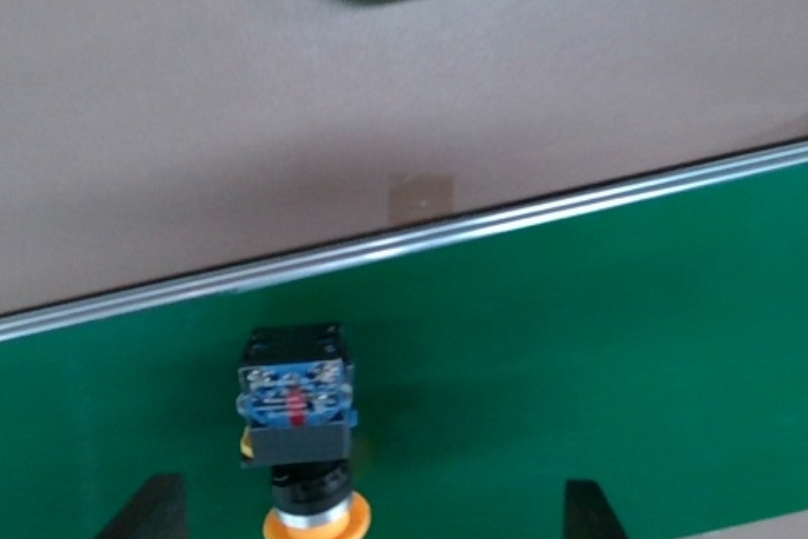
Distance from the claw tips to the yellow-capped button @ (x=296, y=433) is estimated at 3.9 cm.
